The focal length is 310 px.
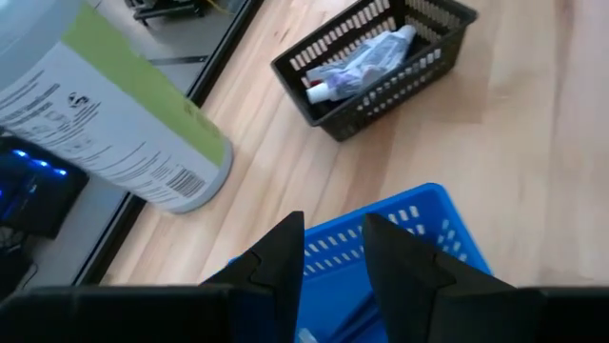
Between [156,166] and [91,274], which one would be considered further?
[91,274]

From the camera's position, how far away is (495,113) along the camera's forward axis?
248 mm

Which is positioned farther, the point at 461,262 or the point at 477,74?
the point at 477,74

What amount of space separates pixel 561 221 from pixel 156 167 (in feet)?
1.02

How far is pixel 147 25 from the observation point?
3.17 m

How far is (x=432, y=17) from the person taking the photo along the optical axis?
0.28m

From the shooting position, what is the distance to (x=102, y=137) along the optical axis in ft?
0.77

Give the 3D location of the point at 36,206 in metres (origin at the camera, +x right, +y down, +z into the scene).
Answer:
(-1.699, 0.199, 1.913)

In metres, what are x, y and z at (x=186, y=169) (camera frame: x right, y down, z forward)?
(-0.115, -0.005, 0.294)

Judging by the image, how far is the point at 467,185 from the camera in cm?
23.0

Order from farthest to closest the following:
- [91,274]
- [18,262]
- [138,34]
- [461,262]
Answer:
[138,34] > [18,262] > [91,274] > [461,262]

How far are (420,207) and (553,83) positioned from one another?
0.531 feet

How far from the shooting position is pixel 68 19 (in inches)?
7.85

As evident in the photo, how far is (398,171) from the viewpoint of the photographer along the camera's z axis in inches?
10.18

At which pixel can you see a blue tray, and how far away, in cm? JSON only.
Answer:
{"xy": [418, 224], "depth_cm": 20.8}

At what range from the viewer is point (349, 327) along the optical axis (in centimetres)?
20.5

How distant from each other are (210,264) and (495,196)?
9.70 inches

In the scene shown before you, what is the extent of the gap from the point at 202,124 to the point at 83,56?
0.383ft
